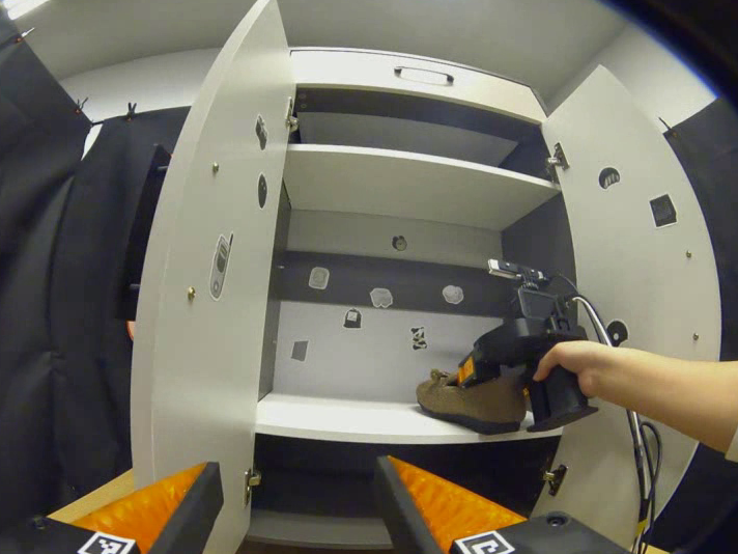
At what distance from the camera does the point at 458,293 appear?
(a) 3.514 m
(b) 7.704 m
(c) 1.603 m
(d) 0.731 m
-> d
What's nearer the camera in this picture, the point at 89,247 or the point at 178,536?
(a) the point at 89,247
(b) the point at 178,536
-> b
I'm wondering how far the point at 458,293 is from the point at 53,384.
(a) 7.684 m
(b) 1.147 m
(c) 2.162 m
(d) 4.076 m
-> b
